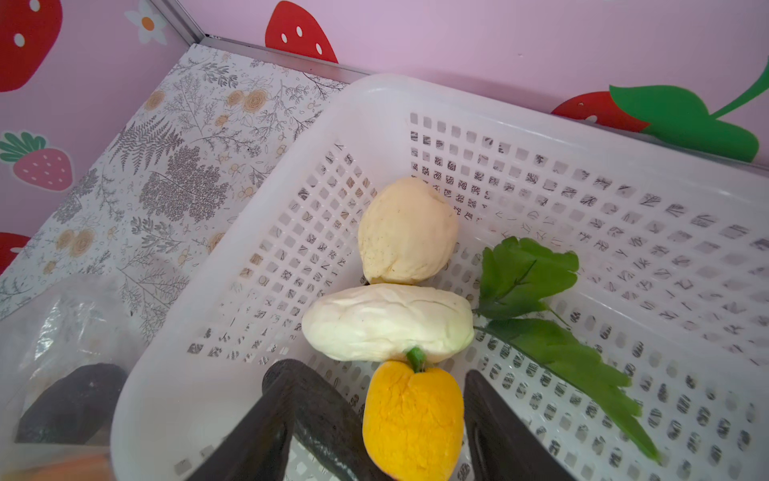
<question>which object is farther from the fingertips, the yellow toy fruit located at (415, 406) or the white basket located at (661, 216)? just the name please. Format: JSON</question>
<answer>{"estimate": "white basket"}</answer>
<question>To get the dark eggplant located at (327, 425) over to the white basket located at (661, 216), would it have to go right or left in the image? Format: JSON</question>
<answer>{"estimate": "right"}</answer>
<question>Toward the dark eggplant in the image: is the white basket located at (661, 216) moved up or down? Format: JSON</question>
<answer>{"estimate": "down"}</answer>
